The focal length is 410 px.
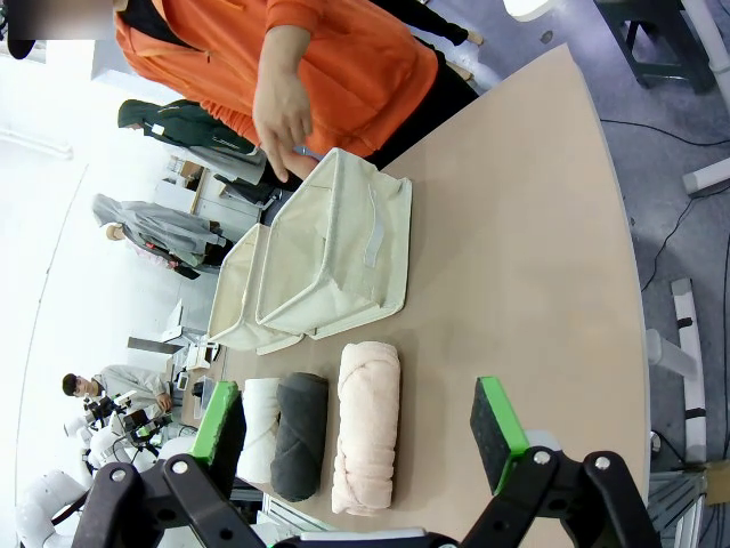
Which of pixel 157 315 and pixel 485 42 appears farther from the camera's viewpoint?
pixel 157 315

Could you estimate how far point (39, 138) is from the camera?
4.16 m

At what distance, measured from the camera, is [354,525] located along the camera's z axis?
20.31 inches

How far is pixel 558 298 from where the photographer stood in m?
0.36

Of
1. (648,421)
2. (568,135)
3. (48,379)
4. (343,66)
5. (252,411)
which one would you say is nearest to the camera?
(648,421)

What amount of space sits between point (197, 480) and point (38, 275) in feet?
19.54

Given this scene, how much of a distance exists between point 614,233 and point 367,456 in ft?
1.16

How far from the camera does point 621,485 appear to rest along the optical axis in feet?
0.26

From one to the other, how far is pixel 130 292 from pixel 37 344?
1518 mm

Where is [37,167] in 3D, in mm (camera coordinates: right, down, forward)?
(-4667, -1640, 4369)

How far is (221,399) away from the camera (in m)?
0.12

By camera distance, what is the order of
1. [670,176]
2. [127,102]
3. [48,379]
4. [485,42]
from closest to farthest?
[670,176] < [485,42] < [127,102] < [48,379]

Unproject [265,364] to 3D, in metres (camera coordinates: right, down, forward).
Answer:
(-0.242, 0.195, 0.957)

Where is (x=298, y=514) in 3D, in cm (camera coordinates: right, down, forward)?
(-17.0, 57.5, 91.2)

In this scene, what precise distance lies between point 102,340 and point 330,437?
5.24 meters

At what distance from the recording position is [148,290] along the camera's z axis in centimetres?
513.0

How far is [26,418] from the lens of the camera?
3.73 m

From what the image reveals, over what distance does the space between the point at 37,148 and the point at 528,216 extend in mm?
6403

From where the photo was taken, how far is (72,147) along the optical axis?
4645 millimetres

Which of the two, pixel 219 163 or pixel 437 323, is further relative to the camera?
pixel 219 163

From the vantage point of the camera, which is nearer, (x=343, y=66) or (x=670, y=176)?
(x=343, y=66)

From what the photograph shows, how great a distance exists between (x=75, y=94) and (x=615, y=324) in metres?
6.17

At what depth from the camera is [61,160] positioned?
183.30 inches
